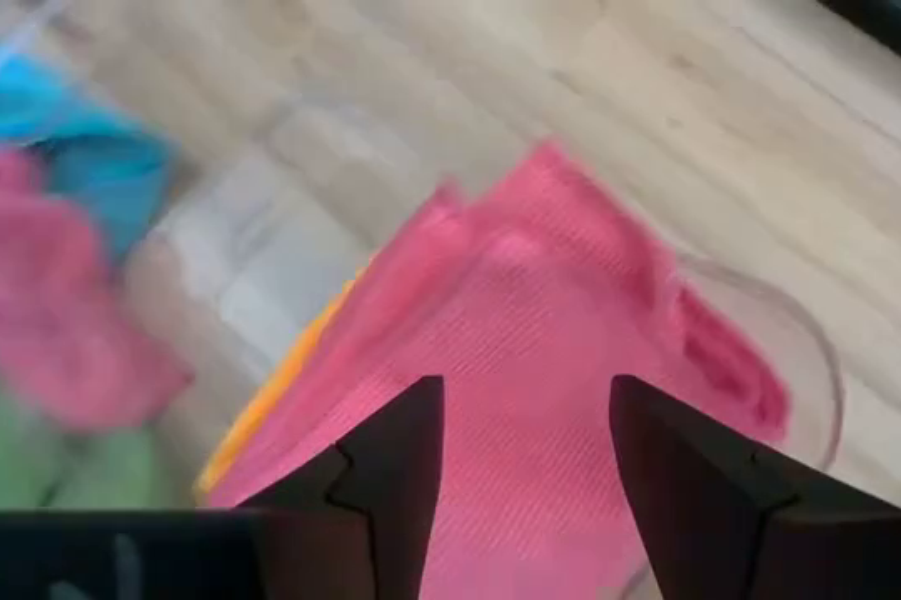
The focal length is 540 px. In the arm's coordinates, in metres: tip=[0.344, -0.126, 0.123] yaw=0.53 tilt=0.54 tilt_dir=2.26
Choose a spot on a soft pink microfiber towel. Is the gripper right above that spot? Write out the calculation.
Soft pink microfiber towel: at (519, 297)
Going straight down, the gripper lands at: (536, 397)
Offset right in the image ≈ -0.004 m
Offset up in the image ≈ 0.028 m
Image right, in the arm's axes = (cos(yaw), sin(yaw)) = (cos(0.53), sin(0.53)) = (0.863, 0.506)
Image up, in the arm's axes = (-sin(yaw), cos(yaw)) = (-0.506, 0.863)
Move = offset right × image right + offset up × image up = -0.004 × (0.863, 0.506) + 0.028 × (-0.506, 0.863) = (-0.018, 0.022) m
Target = tip + move = (0.344, -0.126) + (-0.018, 0.022) = (0.326, -0.104) m
Length of the move = √((-0.018)² + 0.022²) = 0.028 m
Lined up (within 0.02 m)? 0.028 ≥ 0.02, so no
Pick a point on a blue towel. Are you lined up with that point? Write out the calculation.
Blue towel: at (105, 159)
Going straight down, the gripper lands at: (536, 397)
Offset right in the image ≈ -0.195 m
Offset up in the image ≈ 0.108 m
Image right, in the arm's axes = (cos(yaw), sin(yaw)) = (cos(0.53), sin(0.53)) = (0.863, 0.506)
Image up, in the arm's axes = (-sin(yaw), cos(yaw)) = (-0.506, 0.863)
Move = offset right × image right + offset up × image up = -0.195 × (0.863, 0.506) + 0.108 × (-0.506, 0.863) = (-0.223, -0.005) m
Target = tip + move = (0.344, -0.126) + (-0.223, -0.005) = (0.121, -0.131) m
Length of the move = √((-0.223)² + (-0.005)²) = 0.223 m
Lined up (within 0.02 m)? 0.223 ≥ 0.02, so no
